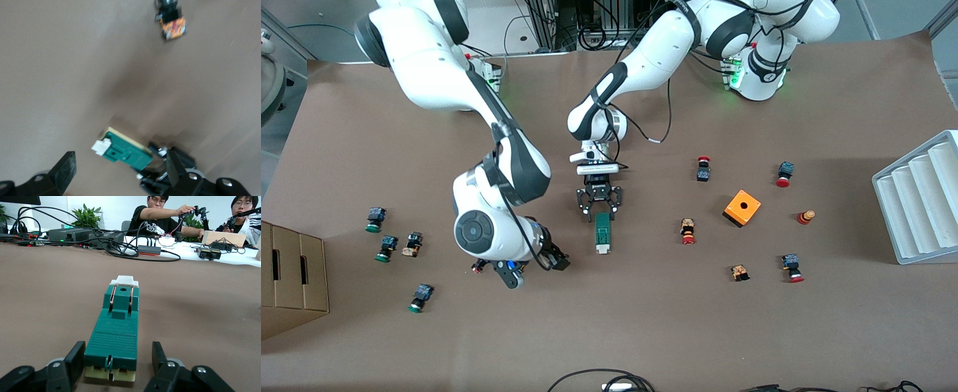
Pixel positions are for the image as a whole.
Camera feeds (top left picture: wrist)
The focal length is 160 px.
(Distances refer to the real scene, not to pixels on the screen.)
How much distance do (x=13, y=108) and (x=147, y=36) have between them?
1.015ft

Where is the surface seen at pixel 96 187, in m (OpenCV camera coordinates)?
(-0.093, 0.238, 0.420)

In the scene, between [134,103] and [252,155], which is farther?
[252,155]

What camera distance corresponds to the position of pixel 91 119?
34.0 centimetres

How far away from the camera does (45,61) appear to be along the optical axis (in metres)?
0.293

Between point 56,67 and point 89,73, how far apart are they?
0.064 metres

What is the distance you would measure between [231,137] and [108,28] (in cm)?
35.9

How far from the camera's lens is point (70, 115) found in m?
0.335

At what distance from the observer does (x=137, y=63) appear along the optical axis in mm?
298

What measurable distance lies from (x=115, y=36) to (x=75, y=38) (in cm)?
7.2

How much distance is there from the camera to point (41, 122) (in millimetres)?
341

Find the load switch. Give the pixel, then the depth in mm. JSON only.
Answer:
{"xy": [125, 152], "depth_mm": 333}

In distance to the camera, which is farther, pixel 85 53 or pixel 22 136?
pixel 22 136

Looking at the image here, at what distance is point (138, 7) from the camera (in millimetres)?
262

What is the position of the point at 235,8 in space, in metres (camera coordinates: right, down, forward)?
(0.177, -0.153, 0.266)

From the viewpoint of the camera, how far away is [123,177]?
408mm

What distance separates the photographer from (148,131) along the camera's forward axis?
35.4 cm

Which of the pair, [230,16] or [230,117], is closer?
[230,16]
